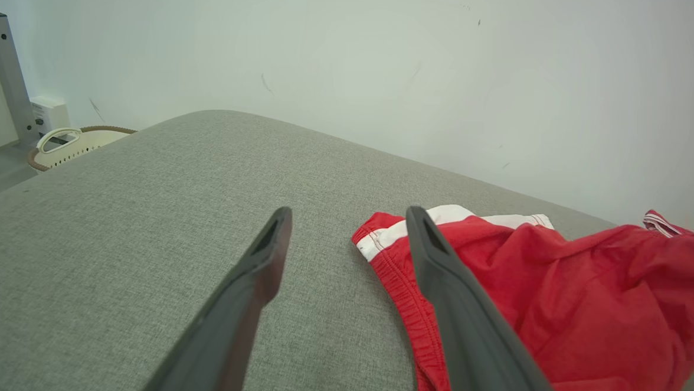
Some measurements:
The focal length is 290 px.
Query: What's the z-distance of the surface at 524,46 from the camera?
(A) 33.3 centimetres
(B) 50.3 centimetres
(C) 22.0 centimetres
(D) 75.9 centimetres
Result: (B) 50.3 centimetres
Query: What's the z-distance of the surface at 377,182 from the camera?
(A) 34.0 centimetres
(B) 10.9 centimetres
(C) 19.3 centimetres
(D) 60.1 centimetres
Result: (A) 34.0 centimetres
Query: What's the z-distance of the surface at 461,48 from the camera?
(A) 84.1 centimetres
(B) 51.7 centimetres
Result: (B) 51.7 centimetres
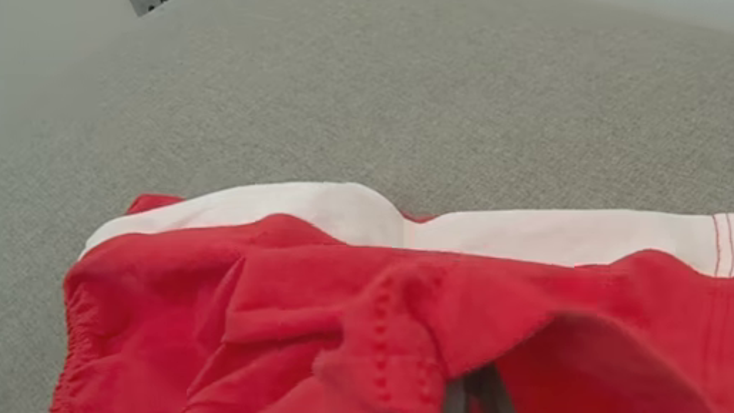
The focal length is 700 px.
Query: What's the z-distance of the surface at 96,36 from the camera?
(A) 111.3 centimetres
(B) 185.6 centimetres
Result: (A) 111.3 centimetres
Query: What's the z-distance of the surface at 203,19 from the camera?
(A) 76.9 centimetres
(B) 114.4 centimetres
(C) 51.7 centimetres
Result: (C) 51.7 centimetres
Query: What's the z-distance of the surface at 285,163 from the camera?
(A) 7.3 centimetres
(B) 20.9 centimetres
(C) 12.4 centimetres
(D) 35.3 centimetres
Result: (D) 35.3 centimetres
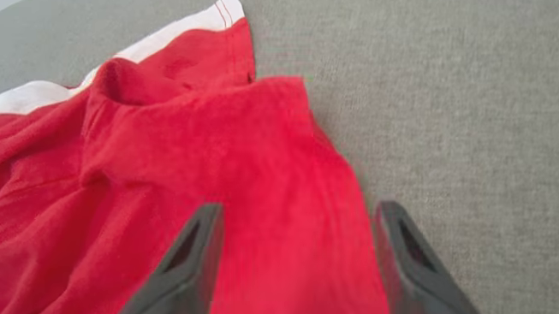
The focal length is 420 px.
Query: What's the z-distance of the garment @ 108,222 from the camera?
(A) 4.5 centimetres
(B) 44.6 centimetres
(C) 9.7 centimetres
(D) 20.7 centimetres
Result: (D) 20.7 centimetres
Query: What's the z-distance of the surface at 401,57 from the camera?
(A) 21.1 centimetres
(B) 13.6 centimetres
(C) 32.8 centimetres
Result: (A) 21.1 centimetres
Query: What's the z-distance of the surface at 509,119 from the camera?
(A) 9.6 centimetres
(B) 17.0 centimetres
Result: (B) 17.0 centimetres
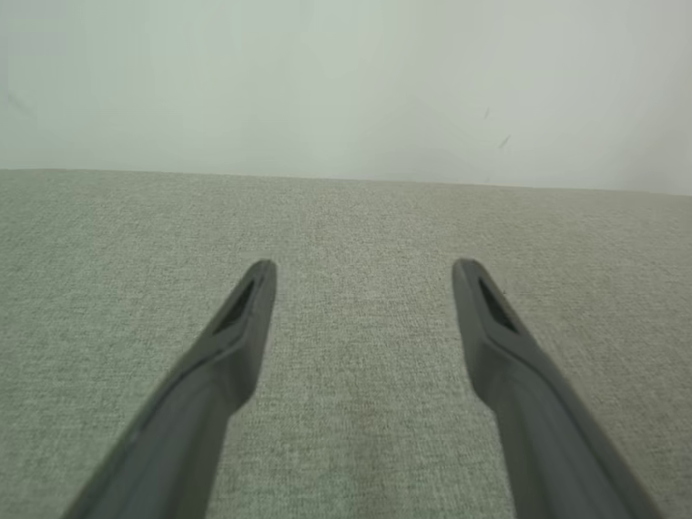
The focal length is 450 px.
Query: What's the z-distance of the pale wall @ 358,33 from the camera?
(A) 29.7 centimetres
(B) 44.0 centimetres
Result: (B) 44.0 centimetres
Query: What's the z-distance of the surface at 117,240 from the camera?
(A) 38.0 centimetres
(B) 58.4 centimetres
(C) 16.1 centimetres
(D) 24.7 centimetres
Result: (D) 24.7 centimetres
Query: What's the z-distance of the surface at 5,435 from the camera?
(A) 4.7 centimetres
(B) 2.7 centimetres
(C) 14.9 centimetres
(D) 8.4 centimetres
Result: (C) 14.9 centimetres
